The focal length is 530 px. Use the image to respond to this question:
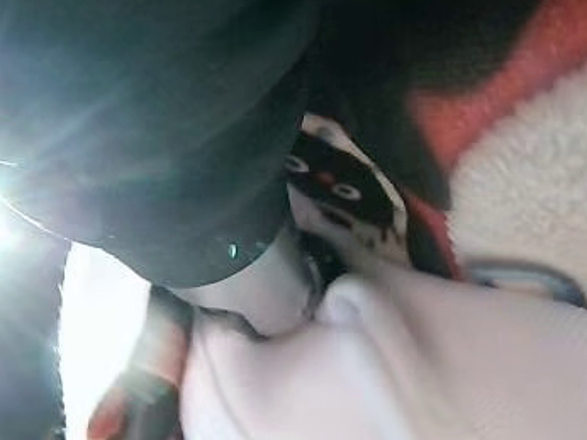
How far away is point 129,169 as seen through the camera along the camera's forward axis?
9.2 centimetres

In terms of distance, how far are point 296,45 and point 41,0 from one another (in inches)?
1.23

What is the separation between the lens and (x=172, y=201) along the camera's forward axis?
0.098 metres

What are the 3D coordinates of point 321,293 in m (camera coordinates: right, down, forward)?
(0.005, 0.014, 0.101)

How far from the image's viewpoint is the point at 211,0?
2.84 inches

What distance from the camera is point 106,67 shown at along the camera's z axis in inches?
3.05

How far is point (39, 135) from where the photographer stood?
86 mm

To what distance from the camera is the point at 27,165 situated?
3.50 inches

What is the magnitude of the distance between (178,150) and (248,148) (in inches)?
0.47

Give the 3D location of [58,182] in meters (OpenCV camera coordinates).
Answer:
(-0.038, -0.006, 0.093)

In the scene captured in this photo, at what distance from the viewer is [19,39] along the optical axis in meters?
0.073

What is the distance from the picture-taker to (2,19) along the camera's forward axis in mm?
71

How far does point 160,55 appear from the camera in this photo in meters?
0.077

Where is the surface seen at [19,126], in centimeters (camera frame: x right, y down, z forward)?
(-4.0, -1.3, 8.4)
